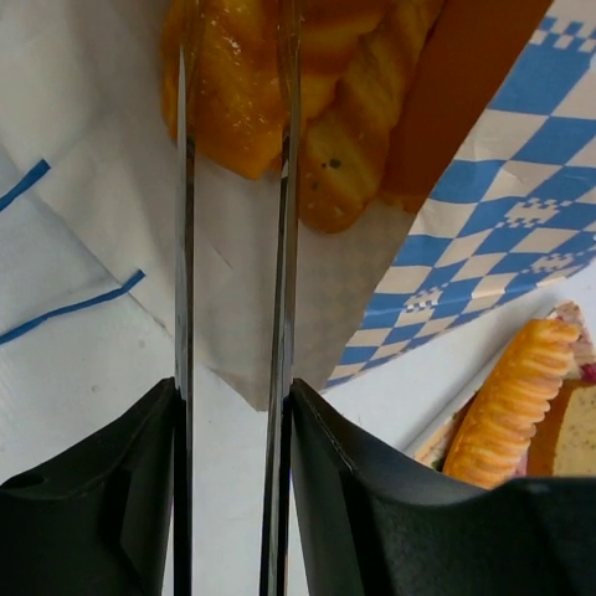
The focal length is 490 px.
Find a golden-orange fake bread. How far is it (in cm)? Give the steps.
Location: (489, 446)
Edges: (483, 386), (542, 418)
Size in pixels = √((542 − 483)² + (418 − 386)²) = 67 px
True size ≈ 4.9 cm
Depth = focal length × true size ÷ size in pixels = 490 × 4.9 ÷ 67 = 35.8 cm
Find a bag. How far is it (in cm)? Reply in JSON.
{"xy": [58, 77], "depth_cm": 23.1}
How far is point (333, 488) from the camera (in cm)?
7.8
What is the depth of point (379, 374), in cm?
35.8
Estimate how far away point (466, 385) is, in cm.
39.6
